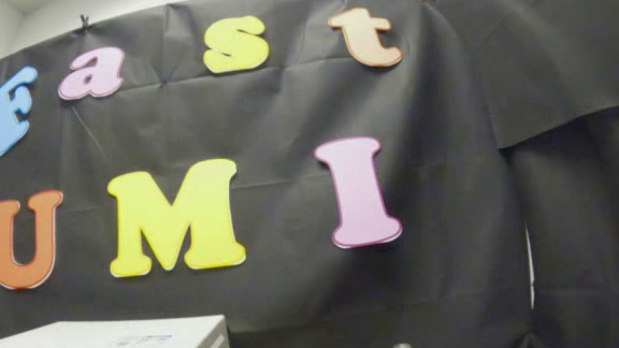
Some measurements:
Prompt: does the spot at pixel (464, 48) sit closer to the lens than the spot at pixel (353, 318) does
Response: no

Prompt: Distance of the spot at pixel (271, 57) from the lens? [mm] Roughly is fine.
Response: Looks like 935 millimetres.

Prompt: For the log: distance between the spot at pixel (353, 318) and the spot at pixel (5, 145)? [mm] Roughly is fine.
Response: roughly 1147 millimetres

